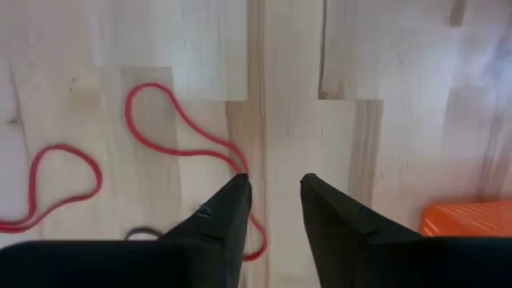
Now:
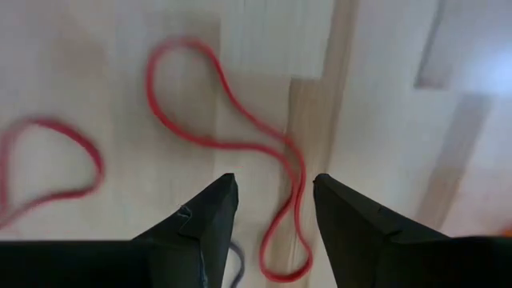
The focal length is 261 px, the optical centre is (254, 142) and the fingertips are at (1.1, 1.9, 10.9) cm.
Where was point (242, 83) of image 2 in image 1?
[192, 108]
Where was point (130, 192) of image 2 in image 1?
[121, 193]
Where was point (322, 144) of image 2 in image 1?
[256, 145]
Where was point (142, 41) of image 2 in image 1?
[120, 86]
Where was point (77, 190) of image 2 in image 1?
[84, 194]
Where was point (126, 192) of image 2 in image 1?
[118, 193]
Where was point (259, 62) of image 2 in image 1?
[201, 92]
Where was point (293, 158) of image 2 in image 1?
[238, 158]
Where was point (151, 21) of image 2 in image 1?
[124, 72]
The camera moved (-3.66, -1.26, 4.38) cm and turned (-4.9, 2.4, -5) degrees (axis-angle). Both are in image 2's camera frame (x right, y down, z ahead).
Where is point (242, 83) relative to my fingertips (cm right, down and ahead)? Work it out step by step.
Same point in image 1: (192, 108)
Lens distortion: small
Corrected for the turn = (192, 108) rotated by (4.9, -2.4, 5) degrees = (184, 79)
Disparity in x = 184 − 242 = -58 px
Pixels from centre = 184 − 254 = -70 px
Depth = (focal length × move right − pixels from centre × move ahead) ÷ disparity = (261 × (-3.66) − (-70) × 4.38) ÷ (-58) = (-955.26 − (-306.6)) ÷ (-58) = -648.66 ÷ (-58) = 11.2 cm
Right of the camera = (x − centre x) × depth ÷ focal length = (242 − 254) × 11.2 ÷ 261 = -0.5 cm
Down from the camera = (y − centre y) × depth ÷ focal length = (83 − 142) × 11.2 ÷ 261 = -2.5 cm
From the fingertips = (right, down, depth) − fingertips = (-0.5, -2.5, 11.2) − (1.1, 1.9, 10.9) = (-1.6, -4.4, 0.3) cm
Between the fingers? no
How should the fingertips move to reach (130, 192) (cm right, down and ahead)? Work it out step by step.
Same point in image 1: (121, 193)
Lens distortion: small
Corrected for the turn = (121, 193) rotated by (4.9, -2.4, 5) degrees = (105, 159)
Disparity in y = 159 − 192 = -33 px
Pixels from centre = 159 − 142 = 17 px
Depth = (focal length × move down − pixels from centre × move ahead) ÷ disparity = (261 × (-1.26) − 17 × 4.38) ÷ (-33) = (-328.86 − 74.46) ÷ (-33) = -403.32 ÷ (-33) = 12.2 cm
Right of the camera = (x − centre x) × depth ÷ focal length = (130 − 254) × 12.2 ÷ 261 = -5.8 cm
Down from the camera = (y − centre y) × depth ÷ focal length = (192 − 142) × 12.2 ÷ 261 = 2.3 cm
From the fingertips = (right, down, depth) − fingertips = (-5.8, 2.3, 12.2) − (1.1, 1.9, 10.9) = (-6.9, 0.4, 1.3) cm
Between the fingers? no
